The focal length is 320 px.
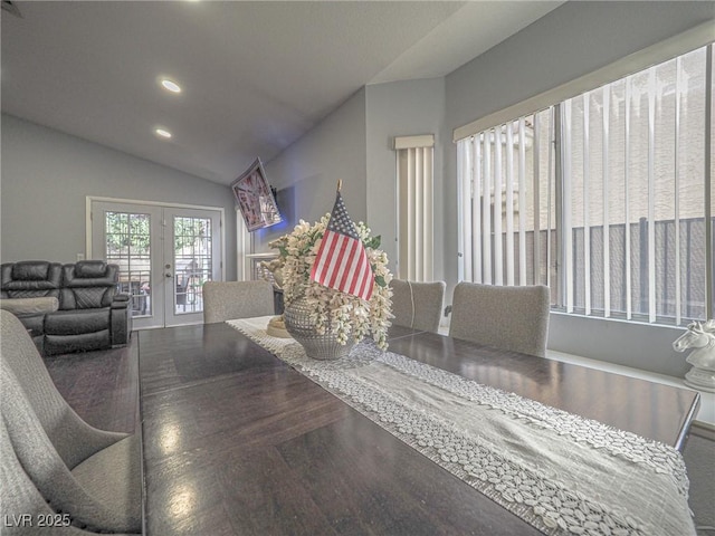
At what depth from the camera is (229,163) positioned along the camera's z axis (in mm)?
4770

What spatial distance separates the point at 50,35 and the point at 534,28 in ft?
12.1

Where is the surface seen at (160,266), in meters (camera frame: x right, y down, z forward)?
(-3.27, -0.03, 5.23)

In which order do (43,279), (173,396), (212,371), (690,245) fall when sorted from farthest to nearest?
1. (43,279)
2. (690,245)
3. (212,371)
4. (173,396)

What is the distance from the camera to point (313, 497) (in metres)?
0.45

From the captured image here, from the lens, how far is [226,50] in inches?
92.6

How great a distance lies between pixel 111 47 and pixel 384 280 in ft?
10.4

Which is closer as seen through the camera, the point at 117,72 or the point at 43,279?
the point at 117,72

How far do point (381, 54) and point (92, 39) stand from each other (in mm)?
2330

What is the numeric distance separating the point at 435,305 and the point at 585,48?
5.48 feet

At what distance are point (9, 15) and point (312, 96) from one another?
2313mm

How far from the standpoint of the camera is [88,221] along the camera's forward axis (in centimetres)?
476

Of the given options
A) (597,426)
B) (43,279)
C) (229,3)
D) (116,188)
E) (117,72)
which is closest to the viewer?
(597,426)

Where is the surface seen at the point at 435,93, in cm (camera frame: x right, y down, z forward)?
(64, -144, 261)

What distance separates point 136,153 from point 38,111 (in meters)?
1.15

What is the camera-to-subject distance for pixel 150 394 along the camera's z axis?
82 centimetres

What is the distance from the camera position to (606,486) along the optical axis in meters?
0.48

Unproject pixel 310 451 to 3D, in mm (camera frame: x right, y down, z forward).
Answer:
(-85, 328, 563)

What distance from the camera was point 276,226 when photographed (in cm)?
432

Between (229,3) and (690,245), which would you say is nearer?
(690,245)

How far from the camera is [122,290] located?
503cm

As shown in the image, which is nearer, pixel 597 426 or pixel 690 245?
pixel 597 426

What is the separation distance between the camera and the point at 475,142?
2369mm
